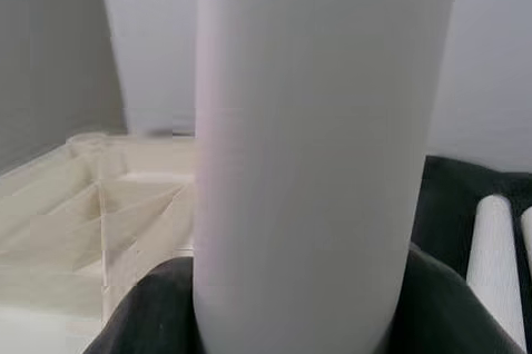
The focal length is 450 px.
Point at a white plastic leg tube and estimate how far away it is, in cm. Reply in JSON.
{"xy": [318, 60], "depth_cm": 5.5}
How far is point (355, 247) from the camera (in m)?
0.06
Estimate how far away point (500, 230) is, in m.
0.37
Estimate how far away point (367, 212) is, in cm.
6.0
